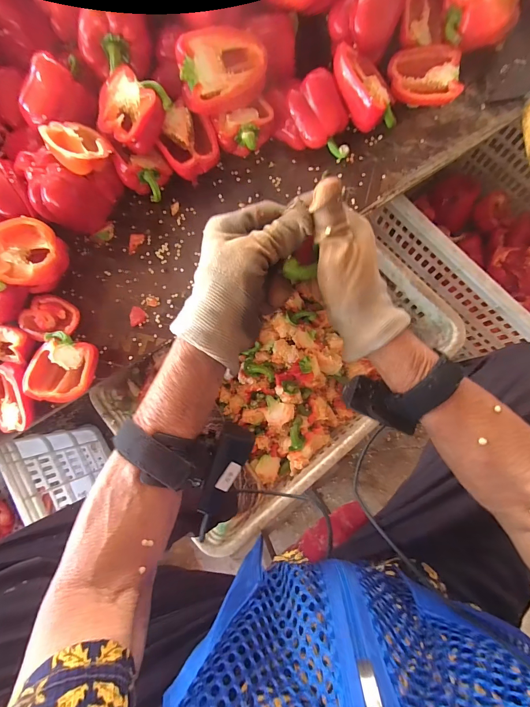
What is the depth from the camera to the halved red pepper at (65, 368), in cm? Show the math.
Edge pixels: (63, 332), (36, 400)
True span across the line of sight ≈ 10.0 cm
Span in pixels = √((63 − 36)² + (400 − 332)²) = 73 px
Focal length ≈ 330 px
Depth = focal length × true span / span in pixels = 330 × 10.0 / 73 = 45.2 cm
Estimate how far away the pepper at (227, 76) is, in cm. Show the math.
Edge pixels: (177, 65), (267, 65)
True span across the line of sight ≈ 11.8 cm
Span in pixels = 267 − 177 = 90 px
Depth = focal length × true span / span in pixels = 330 × 11.8 / 90 = 43.3 cm
